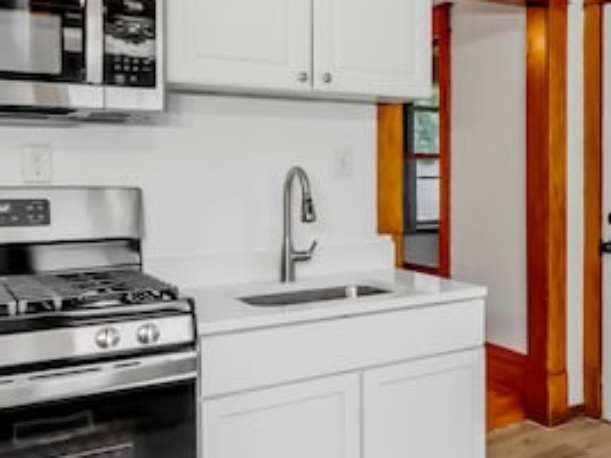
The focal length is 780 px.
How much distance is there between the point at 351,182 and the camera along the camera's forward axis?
3.07 m

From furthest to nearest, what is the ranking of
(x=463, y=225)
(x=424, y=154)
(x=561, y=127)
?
1. (x=424, y=154)
2. (x=463, y=225)
3. (x=561, y=127)

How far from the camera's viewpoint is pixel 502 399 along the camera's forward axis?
13.1 ft

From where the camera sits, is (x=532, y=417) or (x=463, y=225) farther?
(x=463, y=225)

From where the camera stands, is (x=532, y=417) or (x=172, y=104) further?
(x=532, y=417)

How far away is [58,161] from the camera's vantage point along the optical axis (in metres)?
2.61

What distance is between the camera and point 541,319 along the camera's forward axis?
3610mm

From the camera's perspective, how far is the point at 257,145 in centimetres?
289

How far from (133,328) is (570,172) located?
91.2 inches

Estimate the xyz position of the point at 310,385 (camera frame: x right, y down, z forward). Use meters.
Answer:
(0.02, 0.46, 2.34)

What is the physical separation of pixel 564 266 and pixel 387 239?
1.00 m

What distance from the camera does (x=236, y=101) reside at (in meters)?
2.85

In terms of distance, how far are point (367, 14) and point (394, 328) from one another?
1065 millimetres

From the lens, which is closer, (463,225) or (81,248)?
(81,248)

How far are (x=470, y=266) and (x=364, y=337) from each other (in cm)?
215

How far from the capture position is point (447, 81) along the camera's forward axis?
454 cm

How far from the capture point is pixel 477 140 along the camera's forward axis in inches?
168

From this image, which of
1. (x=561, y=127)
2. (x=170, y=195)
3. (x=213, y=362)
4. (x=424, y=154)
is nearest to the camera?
(x=213, y=362)

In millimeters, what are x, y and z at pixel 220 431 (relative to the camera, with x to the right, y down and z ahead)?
(-214, 548, 2228)

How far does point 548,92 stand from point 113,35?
2036mm

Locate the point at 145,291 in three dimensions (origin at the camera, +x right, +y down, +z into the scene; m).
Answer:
(-0.41, 0.16, 2.20)

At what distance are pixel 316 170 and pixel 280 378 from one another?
3.17 ft

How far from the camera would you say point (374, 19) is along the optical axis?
2.68 meters
